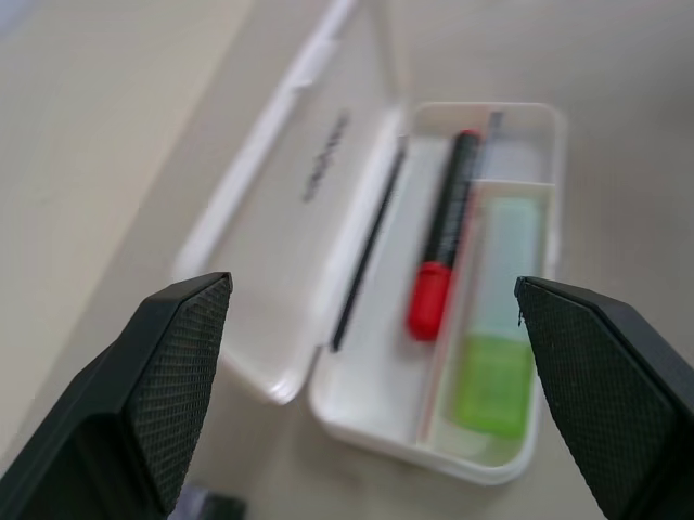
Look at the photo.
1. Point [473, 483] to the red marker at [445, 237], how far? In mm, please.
112
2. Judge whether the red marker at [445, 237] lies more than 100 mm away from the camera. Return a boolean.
true
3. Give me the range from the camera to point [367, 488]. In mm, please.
162
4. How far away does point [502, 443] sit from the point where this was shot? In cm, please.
16
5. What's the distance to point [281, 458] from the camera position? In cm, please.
17
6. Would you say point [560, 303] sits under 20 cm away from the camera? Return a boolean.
true
